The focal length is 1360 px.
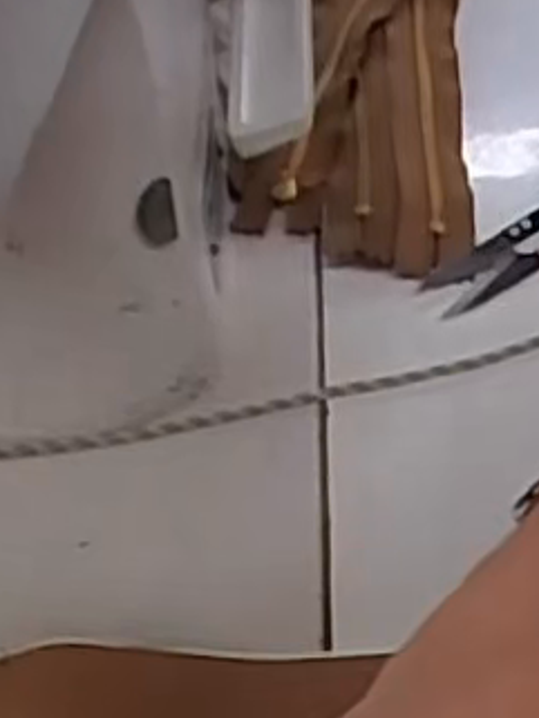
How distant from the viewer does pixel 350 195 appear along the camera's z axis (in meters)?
0.46

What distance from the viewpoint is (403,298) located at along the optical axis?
0.43 meters

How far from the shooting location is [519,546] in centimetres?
27.3

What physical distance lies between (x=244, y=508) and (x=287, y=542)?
0.71 inches

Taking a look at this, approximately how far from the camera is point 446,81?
51.2cm

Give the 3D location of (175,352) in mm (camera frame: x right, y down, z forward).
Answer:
(-26, -1, 389)

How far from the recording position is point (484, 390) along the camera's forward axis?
399 mm

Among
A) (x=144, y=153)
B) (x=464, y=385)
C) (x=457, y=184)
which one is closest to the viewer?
(x=144, y=153)

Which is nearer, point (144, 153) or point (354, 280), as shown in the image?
point (144, 153)

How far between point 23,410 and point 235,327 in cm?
6.8

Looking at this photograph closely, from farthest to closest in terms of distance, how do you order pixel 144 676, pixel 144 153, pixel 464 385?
pixel 464 385, pixel 144 153, pixel 144 676

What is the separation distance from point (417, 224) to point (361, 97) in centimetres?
8.4

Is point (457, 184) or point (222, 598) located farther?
point (457, 184)

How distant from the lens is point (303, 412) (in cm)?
39.9

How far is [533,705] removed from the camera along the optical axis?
0.23 m

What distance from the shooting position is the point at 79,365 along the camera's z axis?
0.38m

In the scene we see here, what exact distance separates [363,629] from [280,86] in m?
0.21

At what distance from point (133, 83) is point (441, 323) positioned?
0.13 m

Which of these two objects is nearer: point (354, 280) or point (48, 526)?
point (48, 526)

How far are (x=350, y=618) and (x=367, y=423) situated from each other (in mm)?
73

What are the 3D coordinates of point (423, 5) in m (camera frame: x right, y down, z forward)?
(0.061, -0.136, 0.547)

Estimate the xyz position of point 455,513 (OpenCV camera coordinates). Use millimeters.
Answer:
(50, 41, 362)

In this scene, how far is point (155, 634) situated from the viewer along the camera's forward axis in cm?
33.9
